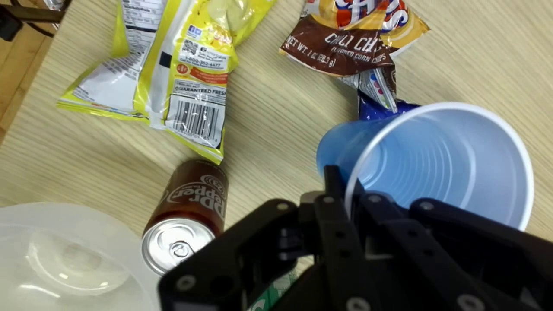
Give me the range from the camera to the blue plastic cup at column 432, row 160. (in centimeters) 19.4 centimeters.
what is distance of the spot at column 208, row 27 to the camera
(in centimeters) 23.2 centimeters.
dist the blue plastic cup at column 432, row 160 to the spot at column 52, row 224, in centimeters? 26.6 centimeters.
Let me know the depth of the spot at column 52, row 224. (in centimeters) 23.1 centimeters.
If you measured from the camera, would the spot at column 348, row 239 or the spot at column 424, row 128 be closer? The spot at column 348, row 239.
camera to the spot at column 422, row 125 distance pls
(in centimeters) 18.8 centimeters.
